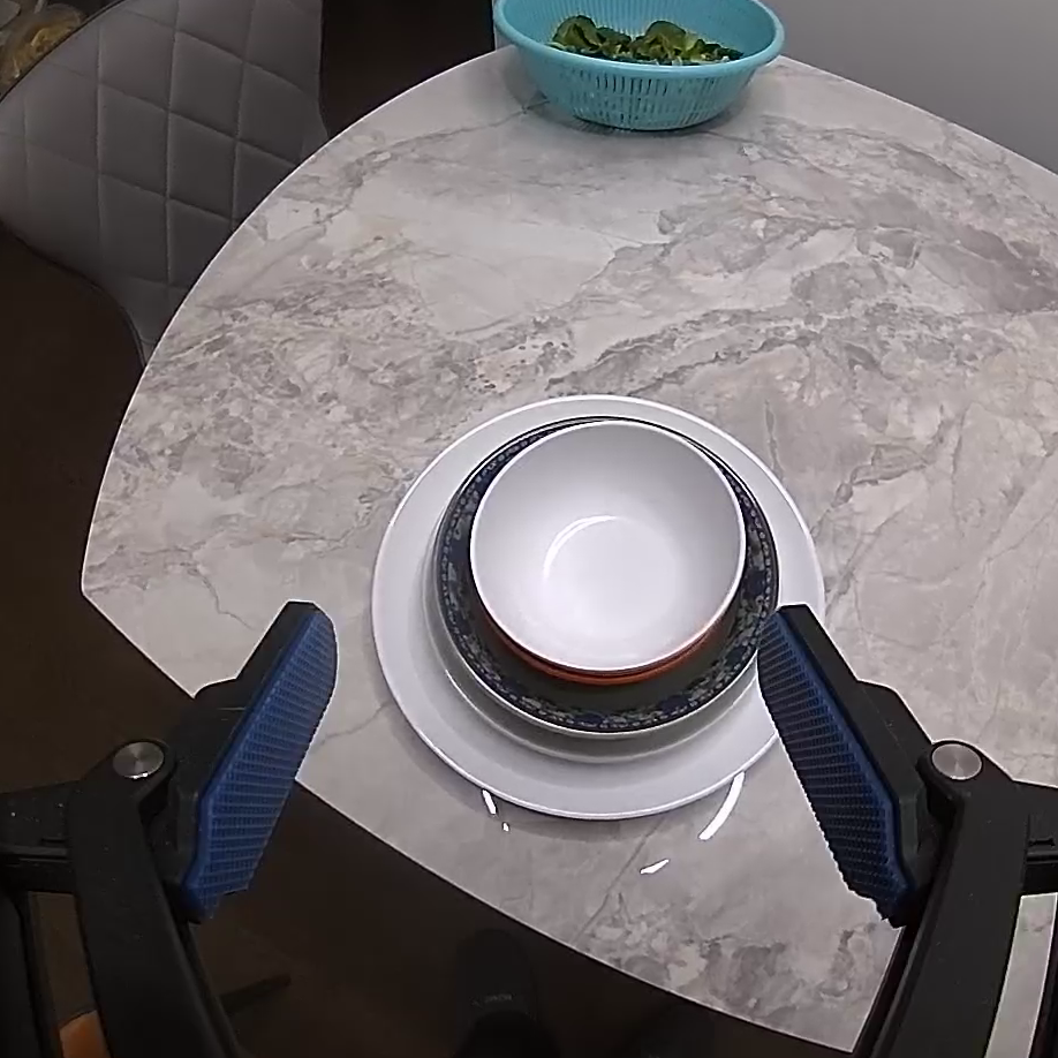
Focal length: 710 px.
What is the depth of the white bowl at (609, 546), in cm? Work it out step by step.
Physical size ≈ 11.0 cm
Opposite edges: (516, 454), (700, 638)
Size in the image = √((700 − 516)² + (638 − 454)²) = 260 px
Distance = focal length × physical size ÷ size in the image = 710 × 11.0 ÷ 260 = 30.0 cm
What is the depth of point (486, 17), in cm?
219.2
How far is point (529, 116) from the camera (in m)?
0.591
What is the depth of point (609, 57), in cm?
61.4
